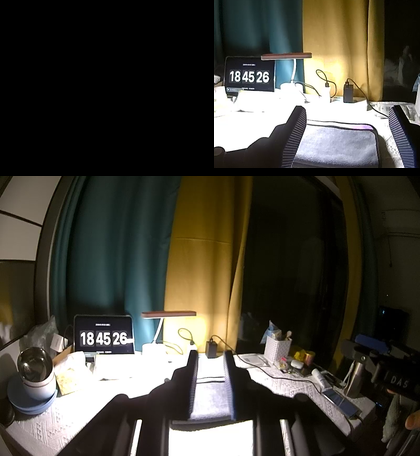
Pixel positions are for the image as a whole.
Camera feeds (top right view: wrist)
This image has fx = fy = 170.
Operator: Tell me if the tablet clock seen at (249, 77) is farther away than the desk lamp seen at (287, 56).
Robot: Yes.
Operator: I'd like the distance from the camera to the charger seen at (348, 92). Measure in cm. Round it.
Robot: ~64 centimetres.
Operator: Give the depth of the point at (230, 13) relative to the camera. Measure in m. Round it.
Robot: ~0.69 metres.
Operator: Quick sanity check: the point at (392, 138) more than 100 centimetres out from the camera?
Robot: No.
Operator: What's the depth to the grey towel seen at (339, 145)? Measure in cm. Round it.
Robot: ~46 centimetres.
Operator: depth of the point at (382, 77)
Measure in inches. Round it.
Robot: ~25 inches.
